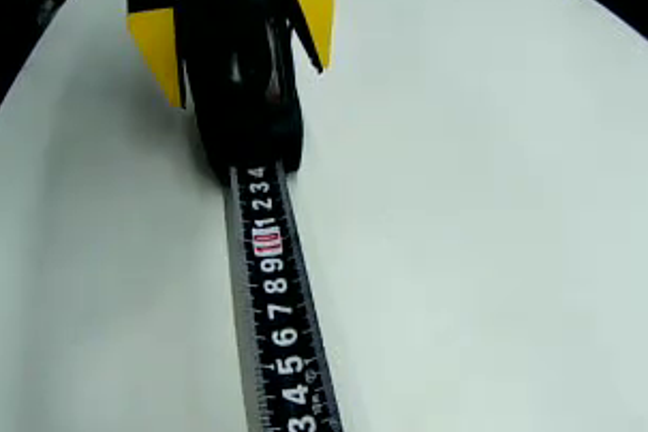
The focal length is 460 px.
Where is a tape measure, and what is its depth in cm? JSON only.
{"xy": [281, 338], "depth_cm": 14.7}
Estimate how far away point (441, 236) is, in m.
0.18
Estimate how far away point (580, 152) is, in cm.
21.0
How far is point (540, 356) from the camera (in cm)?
14.9
